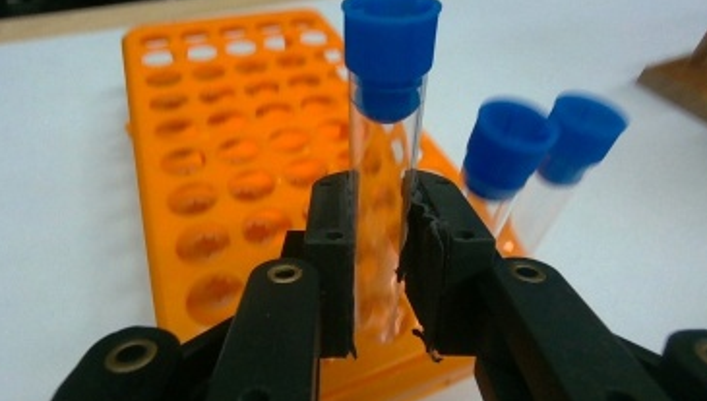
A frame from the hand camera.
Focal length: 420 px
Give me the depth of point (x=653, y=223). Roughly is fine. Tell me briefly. Looking through the camera, point (x=653, y=223) is about 9 inches away.
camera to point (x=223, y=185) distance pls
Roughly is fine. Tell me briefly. Measured from the camera, point (x=223, y=185) is 6 inches away.
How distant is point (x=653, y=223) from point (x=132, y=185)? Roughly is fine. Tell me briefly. The distance from point (x=132, y=185) to point (x=653, y=223) is 11 inches.
